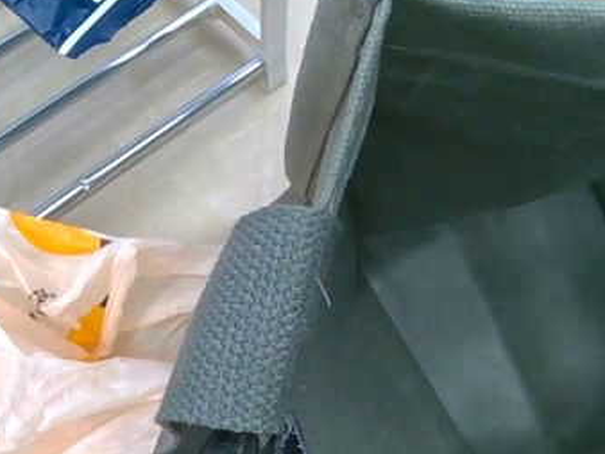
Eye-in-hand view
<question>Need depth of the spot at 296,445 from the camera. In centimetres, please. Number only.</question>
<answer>11.4</answer>
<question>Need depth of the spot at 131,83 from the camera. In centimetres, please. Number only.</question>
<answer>47.5</answer>
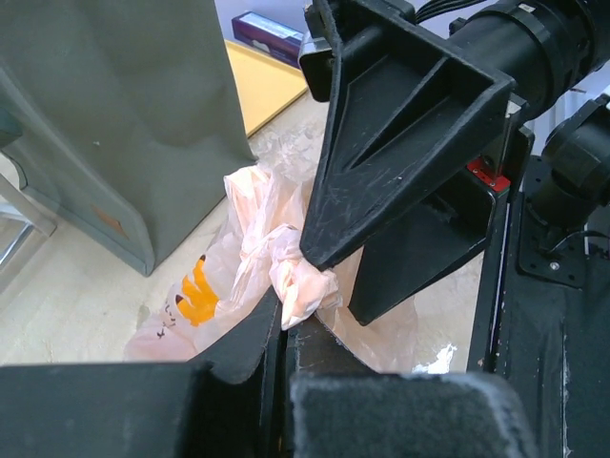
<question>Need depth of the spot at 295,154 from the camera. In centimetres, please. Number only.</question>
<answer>53.7</answer>
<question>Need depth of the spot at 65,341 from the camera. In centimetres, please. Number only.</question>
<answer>37.9</answer>
